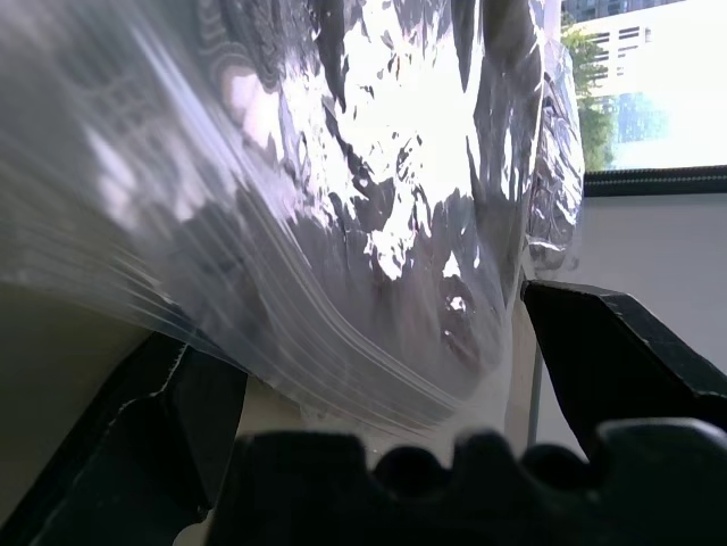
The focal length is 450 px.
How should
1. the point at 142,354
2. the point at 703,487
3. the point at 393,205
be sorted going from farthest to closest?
the point at 393,205, the point at 142,354, the point at 703,487

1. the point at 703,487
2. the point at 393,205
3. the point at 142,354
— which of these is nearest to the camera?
the point at 703,487

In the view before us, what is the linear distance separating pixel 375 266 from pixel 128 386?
64 millimetres

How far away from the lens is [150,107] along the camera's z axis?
0.071 meters

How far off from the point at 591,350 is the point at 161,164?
0.077 metres

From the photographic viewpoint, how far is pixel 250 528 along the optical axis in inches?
1.72

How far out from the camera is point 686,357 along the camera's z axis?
6.3cm

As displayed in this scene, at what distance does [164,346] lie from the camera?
0.068 meters

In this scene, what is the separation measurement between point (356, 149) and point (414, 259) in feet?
0.111

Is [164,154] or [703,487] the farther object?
[164,154]

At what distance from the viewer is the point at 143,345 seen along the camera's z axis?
69 mm

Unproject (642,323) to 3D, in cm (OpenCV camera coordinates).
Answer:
(4.4, 0.8, 6.9)

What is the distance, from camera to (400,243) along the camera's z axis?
119 mm

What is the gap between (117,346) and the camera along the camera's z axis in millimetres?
72

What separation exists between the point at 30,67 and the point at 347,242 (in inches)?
2.53

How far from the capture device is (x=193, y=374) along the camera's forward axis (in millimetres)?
67

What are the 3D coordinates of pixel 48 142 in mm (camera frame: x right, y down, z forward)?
(-45, -19, 64)

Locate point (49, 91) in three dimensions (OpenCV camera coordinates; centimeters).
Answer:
(-4.4, -2.6, 6.4)

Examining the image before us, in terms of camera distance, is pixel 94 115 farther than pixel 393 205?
No

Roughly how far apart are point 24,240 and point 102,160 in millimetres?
16

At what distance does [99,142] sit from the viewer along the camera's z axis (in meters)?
0.066
